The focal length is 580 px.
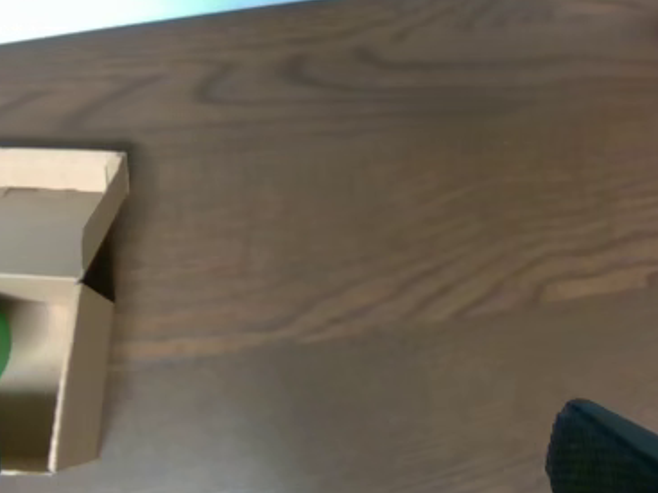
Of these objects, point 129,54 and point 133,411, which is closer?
point 133,411

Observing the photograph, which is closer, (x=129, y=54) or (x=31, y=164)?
(x=31, y=164)

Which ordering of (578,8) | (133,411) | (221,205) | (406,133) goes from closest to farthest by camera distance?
1. (133,411)
2. (221,205)
3. (406,133)
4. (578,8)

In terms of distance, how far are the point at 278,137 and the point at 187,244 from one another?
13.9 centimetres

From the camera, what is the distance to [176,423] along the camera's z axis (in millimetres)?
492

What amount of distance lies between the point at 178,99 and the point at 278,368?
28.3cm

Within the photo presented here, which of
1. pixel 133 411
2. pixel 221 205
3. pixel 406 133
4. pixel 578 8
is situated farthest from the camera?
pixel 578 8

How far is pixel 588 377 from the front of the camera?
0.534 m

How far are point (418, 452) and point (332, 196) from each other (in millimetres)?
239

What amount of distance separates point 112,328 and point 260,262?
0.147 m

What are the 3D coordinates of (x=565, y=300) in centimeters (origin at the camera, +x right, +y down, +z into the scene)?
(21.2, 4.8, 55.1)

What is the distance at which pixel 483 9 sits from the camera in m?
0.627

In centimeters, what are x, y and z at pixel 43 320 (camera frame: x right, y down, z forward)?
(-25.7, 6.6, 50.2)

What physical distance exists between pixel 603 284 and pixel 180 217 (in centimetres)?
39.5

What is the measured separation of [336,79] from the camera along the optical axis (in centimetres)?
59.1

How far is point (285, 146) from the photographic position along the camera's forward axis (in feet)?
1.863

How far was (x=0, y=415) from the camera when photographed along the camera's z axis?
1.567 ft

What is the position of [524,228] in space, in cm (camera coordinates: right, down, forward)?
(18.1, -1.7, 56.6)

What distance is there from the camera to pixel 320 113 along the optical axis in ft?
1.901

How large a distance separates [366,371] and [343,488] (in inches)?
3.85

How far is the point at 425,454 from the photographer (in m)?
0.505

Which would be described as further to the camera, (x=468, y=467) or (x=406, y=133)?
(x=406, y=133)

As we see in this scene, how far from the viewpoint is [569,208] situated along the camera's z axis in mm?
575
